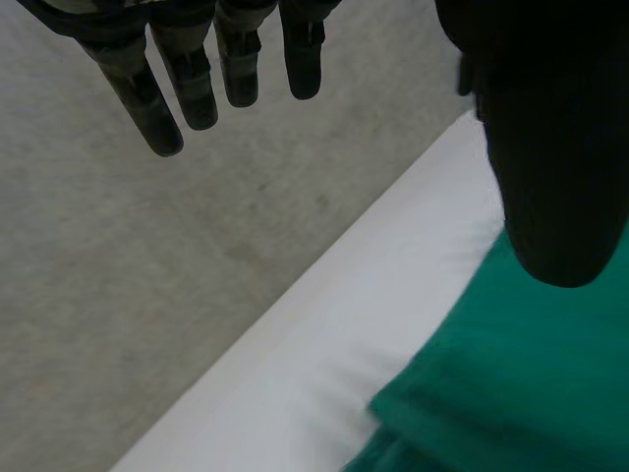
Compute the depth of the point at [174, 330] in camera coordinates. I need it in inches. -> 24.2
Say which is more distant from the camera: the point at [368, 105] or the point at [112, 378]. -> point at [368, 105]
What is the true 3D distance from the point at [273, 354] to the point at [174, 330] (inches)? -> 7.9
Am I right that the point at [190, 272] is closer to the camera than the point at [273, 354], or not? -> no
Need to know the nearer one: the point at [222, 338] or the point at [291, 423]. -> point at [291, 423]
